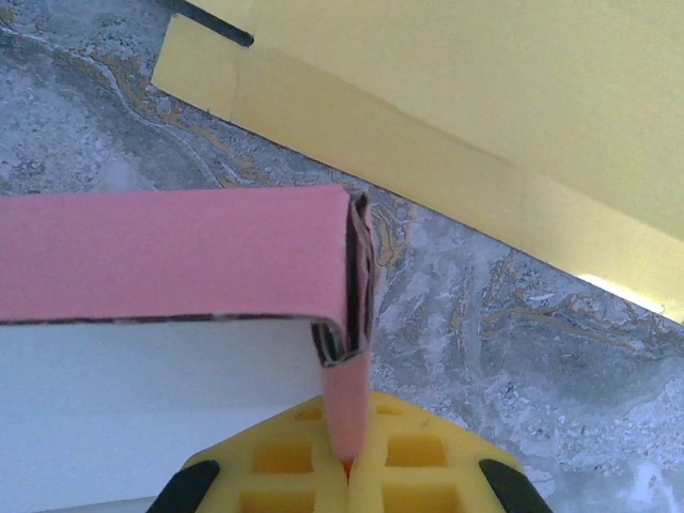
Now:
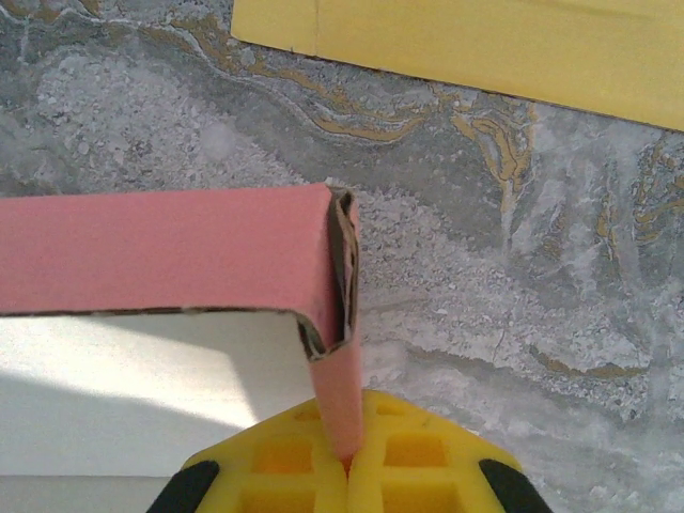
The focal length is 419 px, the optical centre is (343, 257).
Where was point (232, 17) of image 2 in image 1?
[155, 66]
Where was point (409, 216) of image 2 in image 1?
hidden
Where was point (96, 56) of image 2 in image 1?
[1, 65]
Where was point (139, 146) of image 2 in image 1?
[31, 165]
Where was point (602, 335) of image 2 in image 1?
[442, 412]
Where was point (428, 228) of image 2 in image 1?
hidden
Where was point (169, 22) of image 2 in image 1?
[89, 54]
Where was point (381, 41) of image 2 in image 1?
[291, 123]
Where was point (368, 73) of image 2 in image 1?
[276, 147]
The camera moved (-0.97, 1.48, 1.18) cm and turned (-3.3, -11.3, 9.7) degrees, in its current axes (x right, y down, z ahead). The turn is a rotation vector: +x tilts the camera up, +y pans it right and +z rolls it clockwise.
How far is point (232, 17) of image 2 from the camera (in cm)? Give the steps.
Same point in image 1: (155, 66)
Lens distortion: small
Without the rotation = (155, 66) rotated by (3.3, 11.3, -9.7) degrees = (214, 78)
Shift in y = 78 − 17 = 61 px
Pixels from centre = 78 − 257 = -179 px
Depth = (focal length × move down − pixels from centre × move ahead) ÷ shift = (419 × 1.48 − (-179) × 1.18) ÷ 61 = (620.12 − (-211.22)) ÷ 61 = 831.34 ÷ 61 = 13.6 cm
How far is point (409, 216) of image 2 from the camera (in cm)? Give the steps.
Same point in image 1: hidden, so can't triangulate
Depth ≈ 13.9 cm
